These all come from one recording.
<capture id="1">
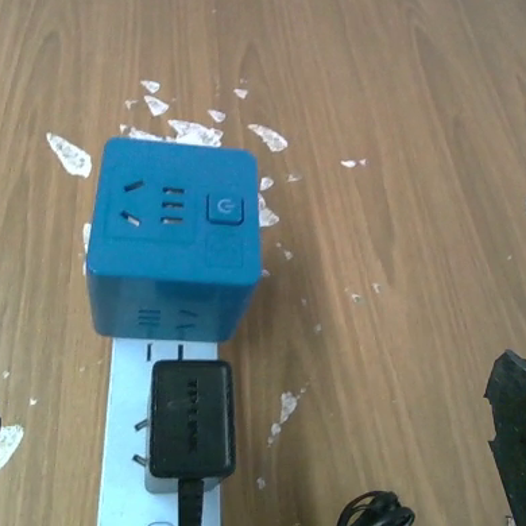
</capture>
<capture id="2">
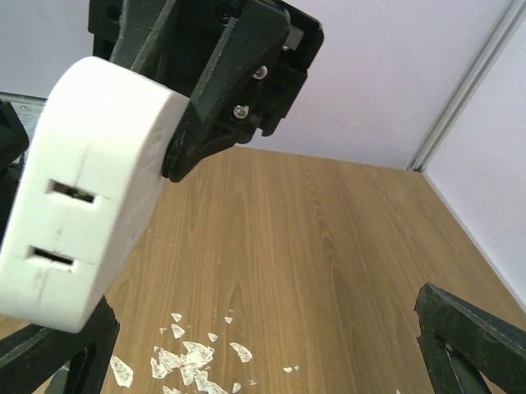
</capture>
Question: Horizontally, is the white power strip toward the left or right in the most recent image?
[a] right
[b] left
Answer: [b] left

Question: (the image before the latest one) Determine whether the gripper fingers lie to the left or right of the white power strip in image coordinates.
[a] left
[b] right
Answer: [b] right

